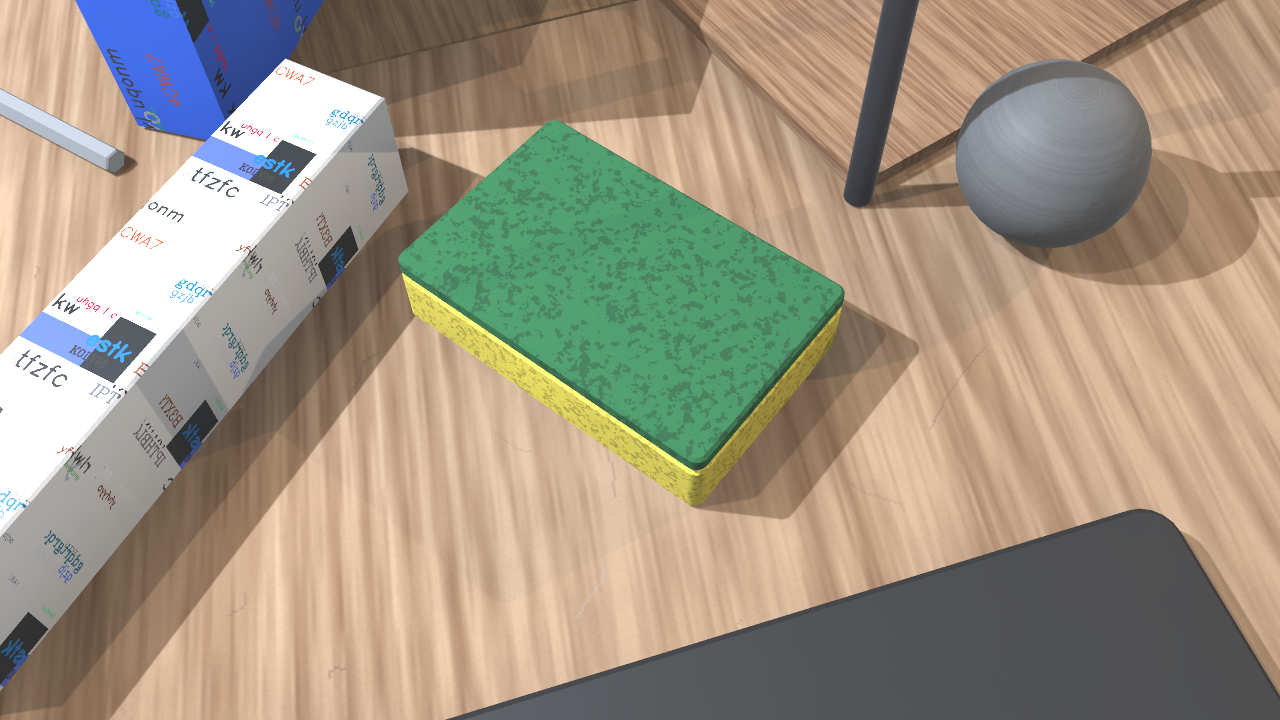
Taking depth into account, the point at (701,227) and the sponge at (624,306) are four centimetres apart.
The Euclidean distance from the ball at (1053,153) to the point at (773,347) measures ten centimetres.
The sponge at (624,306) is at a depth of thirty-four centimetres.
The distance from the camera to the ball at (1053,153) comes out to thirty-four centimetres.
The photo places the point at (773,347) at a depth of thirty-three centimetres.
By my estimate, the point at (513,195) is thirty-six centimetres from the camera.
